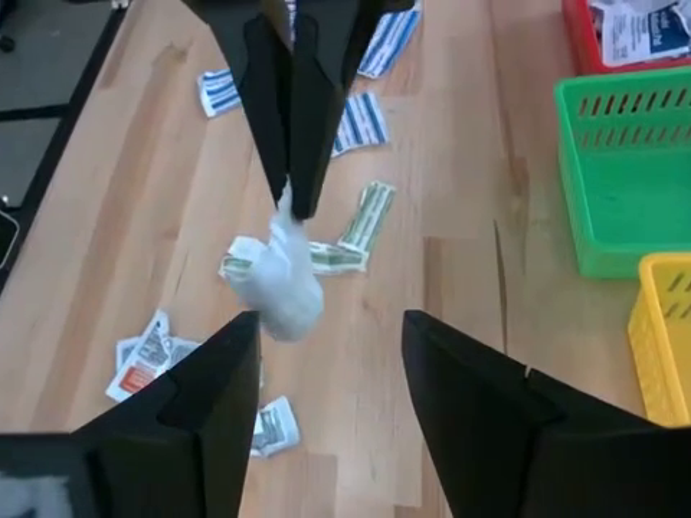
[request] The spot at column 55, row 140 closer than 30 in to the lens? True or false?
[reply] true
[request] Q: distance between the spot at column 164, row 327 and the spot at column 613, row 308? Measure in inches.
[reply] 10.5 in
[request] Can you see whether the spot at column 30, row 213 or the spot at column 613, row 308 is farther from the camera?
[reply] the spot at column 30, row 213
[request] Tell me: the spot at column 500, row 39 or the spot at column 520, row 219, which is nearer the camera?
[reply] the spot at column 520, row 219
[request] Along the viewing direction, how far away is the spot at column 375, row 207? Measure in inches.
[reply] 12.8 in
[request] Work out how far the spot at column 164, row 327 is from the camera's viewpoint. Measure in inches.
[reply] 11.7 in
